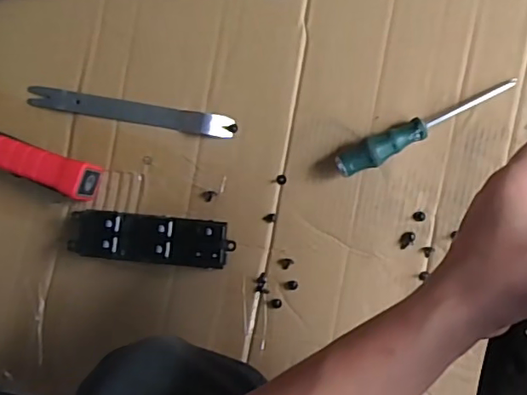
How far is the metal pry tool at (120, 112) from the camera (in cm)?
62.3
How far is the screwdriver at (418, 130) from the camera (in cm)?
56.4
